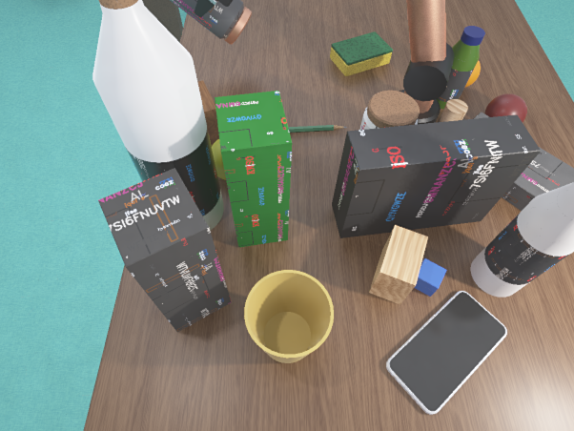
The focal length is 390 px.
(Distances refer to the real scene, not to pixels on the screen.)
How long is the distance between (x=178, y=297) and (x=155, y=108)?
0.599ft

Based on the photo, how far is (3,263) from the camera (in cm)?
143.0

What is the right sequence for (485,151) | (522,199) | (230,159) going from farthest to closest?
1. (522,199)
2. (485,151)
3. (230,159)

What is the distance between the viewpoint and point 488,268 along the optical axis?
0.459 meters

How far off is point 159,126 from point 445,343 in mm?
384

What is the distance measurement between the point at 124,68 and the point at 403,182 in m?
0.298

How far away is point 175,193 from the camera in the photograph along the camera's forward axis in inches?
13.10

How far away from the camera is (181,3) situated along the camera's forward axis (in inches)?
23.10

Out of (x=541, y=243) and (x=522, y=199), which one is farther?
(x=522, y=199)

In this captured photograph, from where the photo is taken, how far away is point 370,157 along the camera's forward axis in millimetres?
405

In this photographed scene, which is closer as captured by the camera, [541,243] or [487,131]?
[541,243]

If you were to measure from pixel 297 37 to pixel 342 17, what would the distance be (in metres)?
0.118

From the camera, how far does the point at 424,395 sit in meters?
0.413

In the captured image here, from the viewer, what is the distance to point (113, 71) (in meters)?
0.310

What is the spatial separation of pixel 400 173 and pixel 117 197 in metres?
0.280

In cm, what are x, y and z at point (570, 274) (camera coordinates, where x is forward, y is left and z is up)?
(50.0, -36.4, -7.5)

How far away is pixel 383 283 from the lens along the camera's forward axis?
17.58 inches

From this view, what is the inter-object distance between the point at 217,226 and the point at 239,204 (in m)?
0.113

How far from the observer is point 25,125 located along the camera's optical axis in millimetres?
1803

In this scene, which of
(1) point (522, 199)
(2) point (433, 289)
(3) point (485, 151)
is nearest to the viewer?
(3) point (485, 151)

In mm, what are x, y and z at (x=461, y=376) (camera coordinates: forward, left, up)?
(424, -189, -175)

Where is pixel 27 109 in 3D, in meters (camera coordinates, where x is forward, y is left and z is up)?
(1.860, 1.262, 0.516)
